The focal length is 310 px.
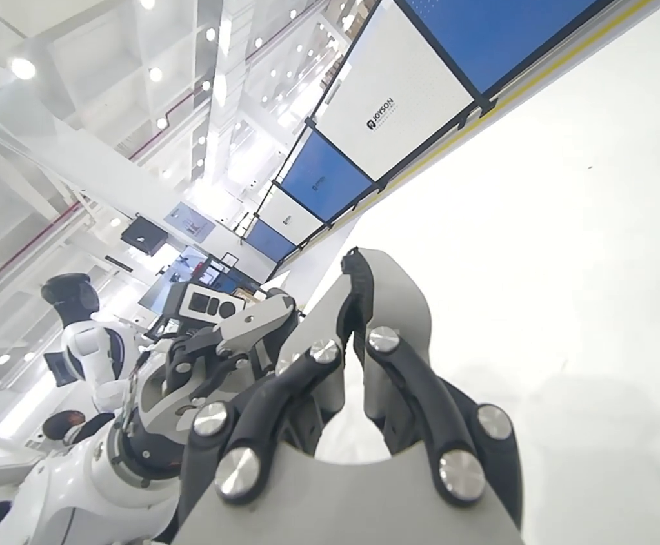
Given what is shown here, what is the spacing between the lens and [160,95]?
4.946 meters

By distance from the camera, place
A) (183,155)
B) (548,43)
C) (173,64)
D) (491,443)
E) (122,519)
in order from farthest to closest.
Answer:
(183,155) → (173,64) → (548,43) → (122,519) → (491,443)

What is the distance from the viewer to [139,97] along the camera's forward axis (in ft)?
15.417

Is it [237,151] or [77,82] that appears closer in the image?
[77,82]

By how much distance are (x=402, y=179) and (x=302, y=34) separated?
4695mm

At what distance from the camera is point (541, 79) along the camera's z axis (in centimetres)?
163.8

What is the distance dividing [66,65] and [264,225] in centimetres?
290.7

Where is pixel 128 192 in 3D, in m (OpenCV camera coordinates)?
(-2.595, -1.052, 4.092)

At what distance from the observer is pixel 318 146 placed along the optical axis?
10.182ft

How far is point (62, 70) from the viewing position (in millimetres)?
3816

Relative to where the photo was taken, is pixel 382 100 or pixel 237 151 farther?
pixel 237 151

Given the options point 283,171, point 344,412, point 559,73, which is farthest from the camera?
point 283,171

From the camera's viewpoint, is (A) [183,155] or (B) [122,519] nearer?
(B) [122,519]

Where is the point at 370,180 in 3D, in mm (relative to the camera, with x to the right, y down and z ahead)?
(479, -996, 3149)

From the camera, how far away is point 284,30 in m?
5.514

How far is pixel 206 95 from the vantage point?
547.2 cm

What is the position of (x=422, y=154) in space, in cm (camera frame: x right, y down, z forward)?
(88.9, -109.2, 263.9)

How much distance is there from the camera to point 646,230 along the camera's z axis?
15.9cm

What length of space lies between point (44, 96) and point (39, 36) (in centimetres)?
69.1

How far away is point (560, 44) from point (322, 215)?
9.485 feet

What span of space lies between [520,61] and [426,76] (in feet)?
2.009

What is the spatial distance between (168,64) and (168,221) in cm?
246.5

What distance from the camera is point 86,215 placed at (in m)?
5.038
